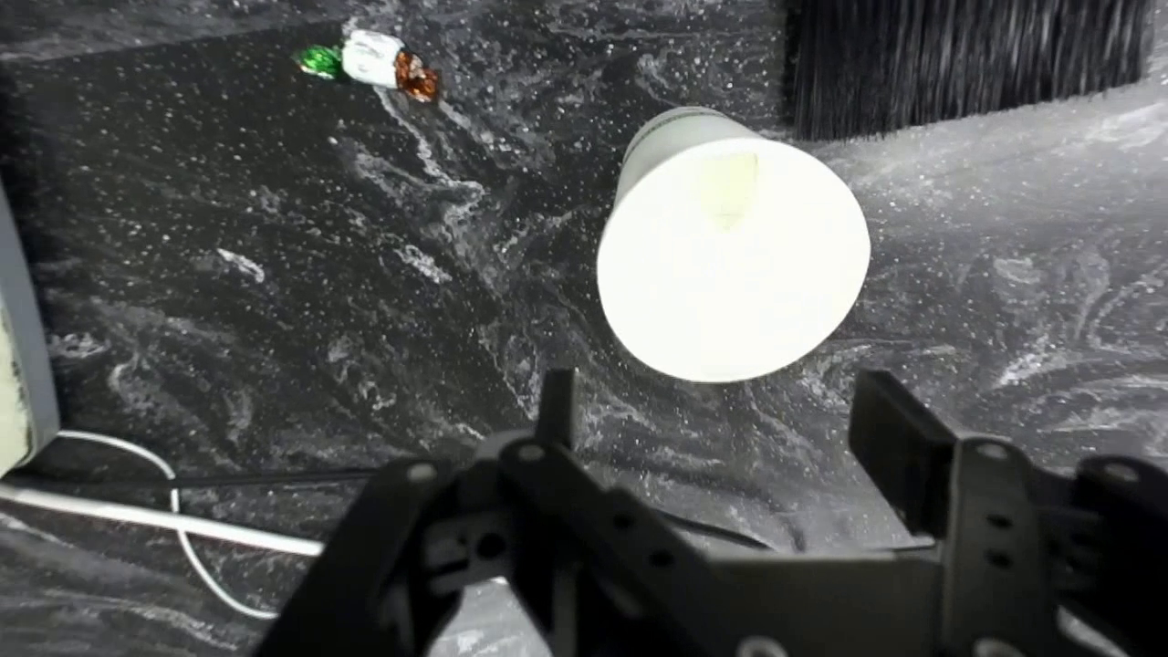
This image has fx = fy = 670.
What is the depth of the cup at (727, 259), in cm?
20.7
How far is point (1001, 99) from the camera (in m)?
0.286
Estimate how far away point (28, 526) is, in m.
0.416
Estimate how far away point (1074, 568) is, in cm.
11.5
